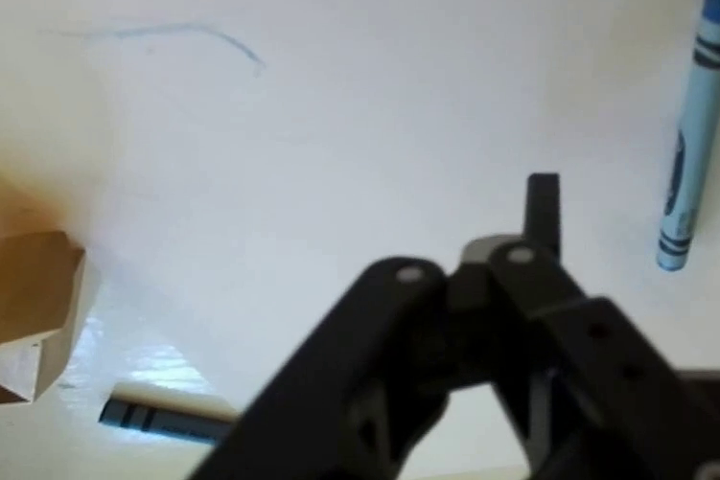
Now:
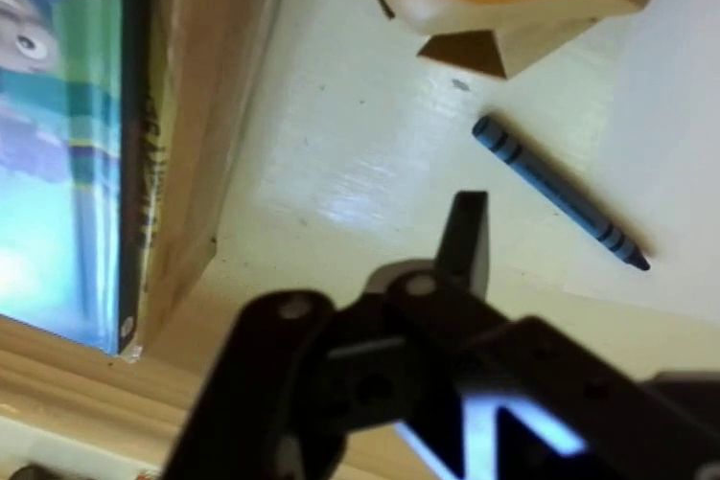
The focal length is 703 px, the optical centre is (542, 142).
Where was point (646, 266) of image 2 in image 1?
hidden
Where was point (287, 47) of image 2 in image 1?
out of view
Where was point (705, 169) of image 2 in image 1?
hidden
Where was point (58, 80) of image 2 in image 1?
out of view
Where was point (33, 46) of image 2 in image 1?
out of view
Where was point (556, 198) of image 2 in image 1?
[215, 438]
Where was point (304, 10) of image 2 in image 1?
out of view
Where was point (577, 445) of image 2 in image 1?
on the gripper
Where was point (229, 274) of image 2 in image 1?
out of view
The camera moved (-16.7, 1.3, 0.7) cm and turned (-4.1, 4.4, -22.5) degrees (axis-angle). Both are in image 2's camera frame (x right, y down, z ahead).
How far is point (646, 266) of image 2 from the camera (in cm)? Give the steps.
Same point in image 1: hidden, so can't triangulate
Depth ≈ 25.8 cm
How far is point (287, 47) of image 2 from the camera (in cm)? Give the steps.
Same point in image 1: out of view, so can't triangulate
Depth ≈ 22.0 cm
